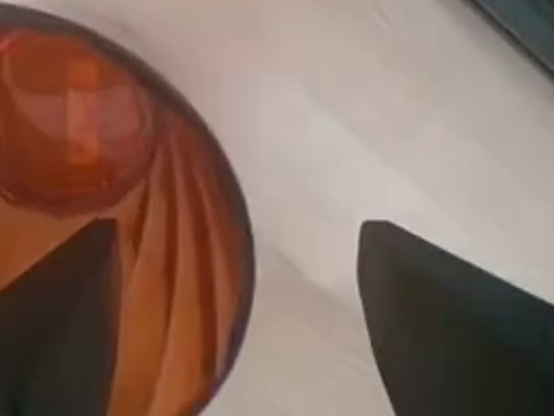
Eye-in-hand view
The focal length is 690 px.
Which has the lower depth value, the surface at 348,1 or the surface at 546,359? Answer: That would be the surface at 546,359.
Which lies at the greater depth: the surface at 101,201 or the surface at 425,340? Answer: The surface at 101,201, I'd say.
Need depth of the surface at 510,35 from the camera. Answer: Roughly 21.3 centimeters from the viewpoint.
How far apart, point to point, are the surface at 425,340 and the surface at 510,35? Answer: The distance is about 14.9 centimeters.
whether the surface at 256,39 is farther from the viewer than the surface at 523,350
Reply YES or NO. Answer: YES
Give me the direct distance from the surface at 546,359 to the surface at 348,1. Answer: About 15.1 centimeters apart.
